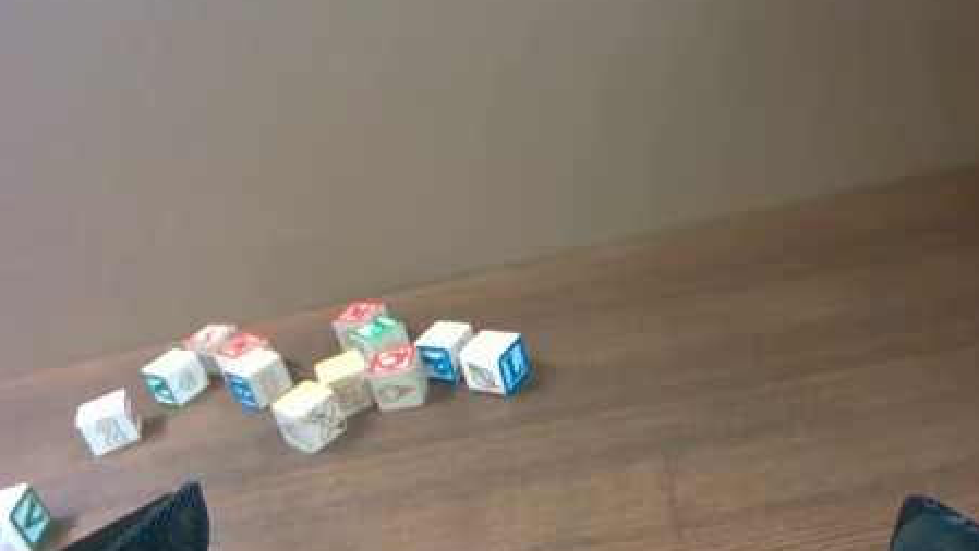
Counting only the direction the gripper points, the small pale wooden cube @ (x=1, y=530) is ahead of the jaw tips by 22.6 cm.
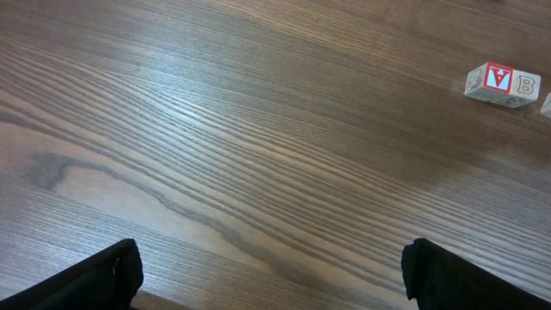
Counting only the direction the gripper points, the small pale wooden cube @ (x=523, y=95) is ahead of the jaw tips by 22.8 cm.
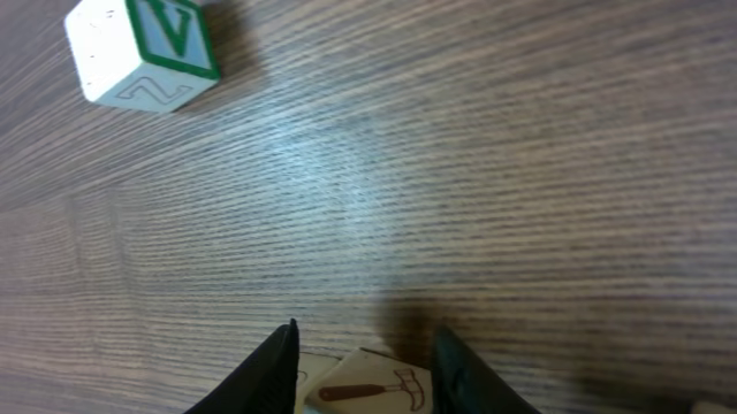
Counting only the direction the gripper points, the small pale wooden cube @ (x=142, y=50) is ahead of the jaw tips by 4.4 cm.
